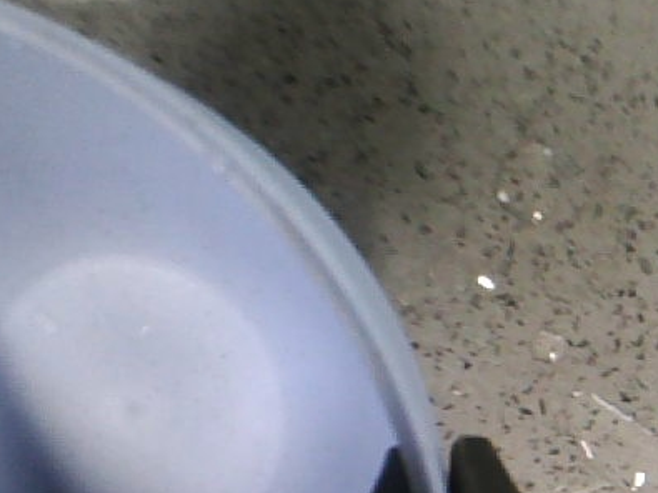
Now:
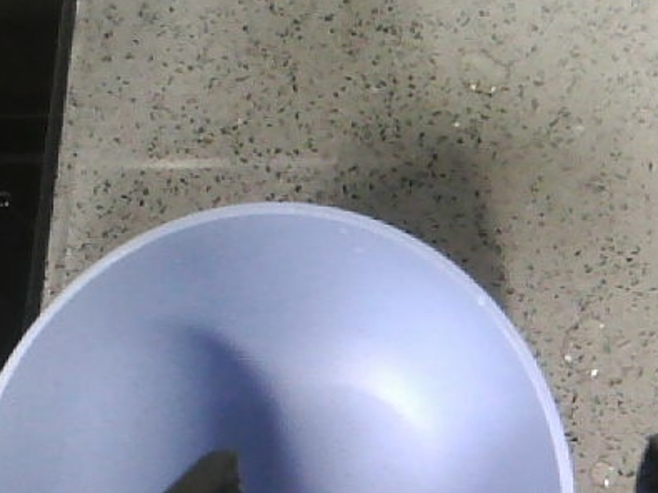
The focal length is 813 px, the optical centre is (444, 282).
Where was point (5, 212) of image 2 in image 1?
out of view
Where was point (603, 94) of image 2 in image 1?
out of view
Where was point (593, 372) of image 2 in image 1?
[537, 214]
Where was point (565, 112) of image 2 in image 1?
out of view
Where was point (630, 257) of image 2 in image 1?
[586, 54]
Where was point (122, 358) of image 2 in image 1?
out of view
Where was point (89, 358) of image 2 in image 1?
out of view
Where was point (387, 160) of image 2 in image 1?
out of view
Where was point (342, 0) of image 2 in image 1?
out of view
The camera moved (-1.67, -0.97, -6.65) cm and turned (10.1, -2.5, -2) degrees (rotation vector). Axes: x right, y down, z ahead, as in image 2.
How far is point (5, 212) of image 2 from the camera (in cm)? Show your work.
Same point in image 1: out of view, so can't triangulate
Estimated depth ≈ 28.8 cm
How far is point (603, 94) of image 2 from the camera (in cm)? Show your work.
Same point in image 1: out of view, so can't triangulate
Estimated depth ≈ 27.6 cm
